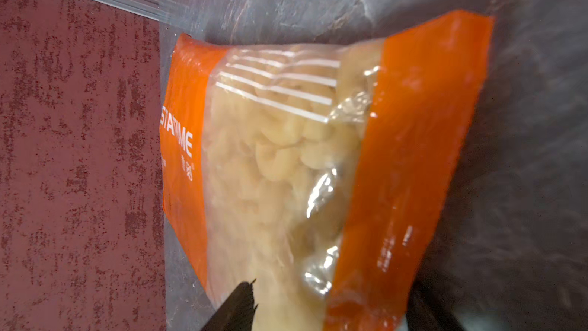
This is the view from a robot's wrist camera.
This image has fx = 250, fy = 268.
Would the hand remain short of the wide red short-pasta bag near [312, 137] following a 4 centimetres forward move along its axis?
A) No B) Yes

A

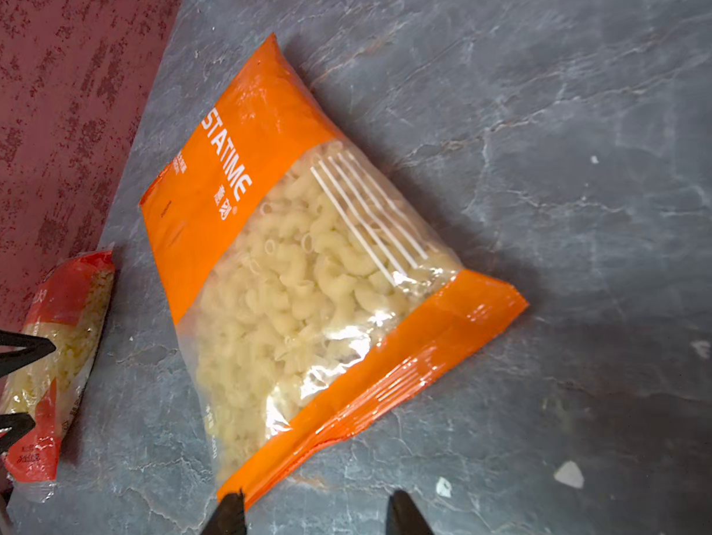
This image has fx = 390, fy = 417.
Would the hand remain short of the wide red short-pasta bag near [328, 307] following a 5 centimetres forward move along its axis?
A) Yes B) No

A

